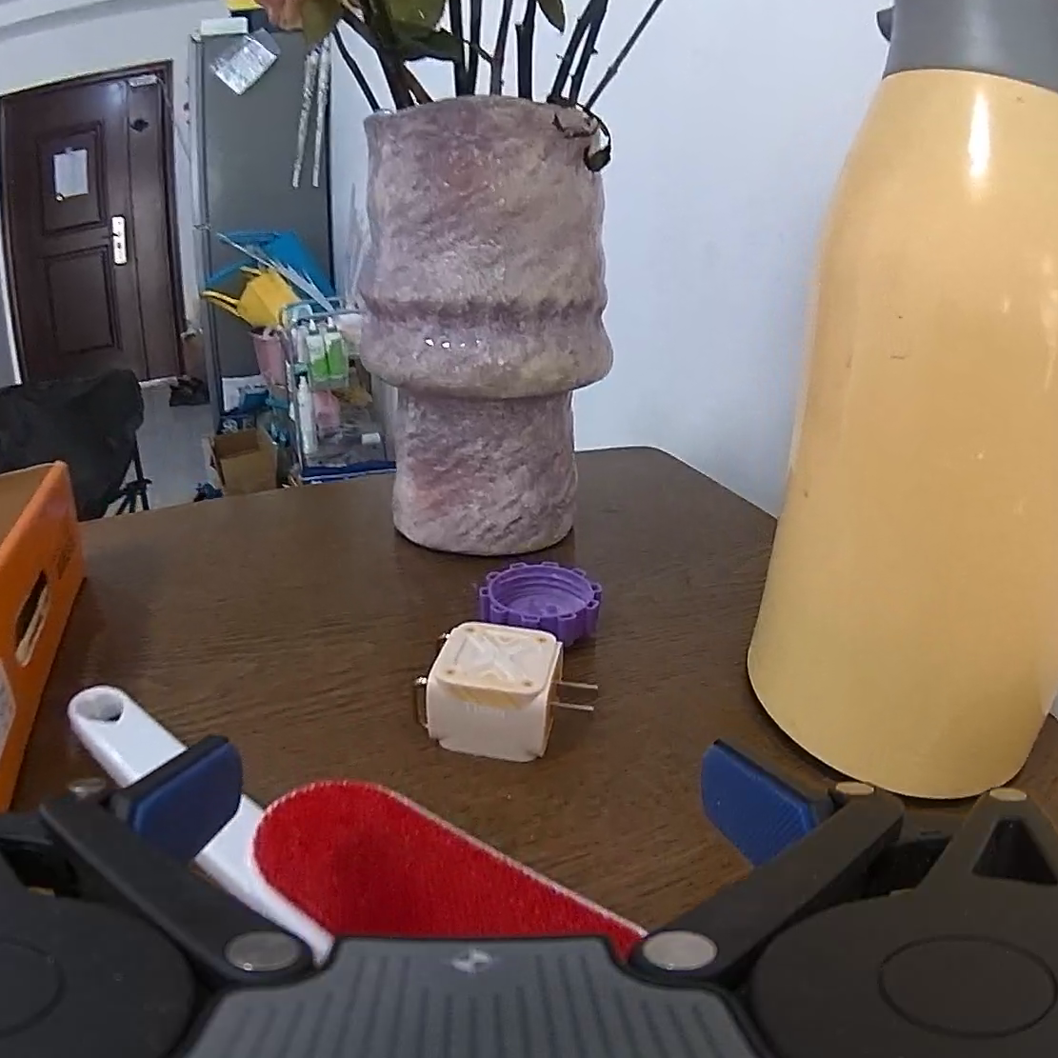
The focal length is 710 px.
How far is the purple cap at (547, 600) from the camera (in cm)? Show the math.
Real span ≈ 5.6 cm
Edge pixels: (482, 581), (599, 615)
Apparent span = sqrt((599 - 482)^2 + (615 - 581)^2) = 122 px
Depth = focal length * real span / apparent span = 710 * 5.6 / 122 = 32.6 cm
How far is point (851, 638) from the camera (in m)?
0.221
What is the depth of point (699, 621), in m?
0.336
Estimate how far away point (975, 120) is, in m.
0.140
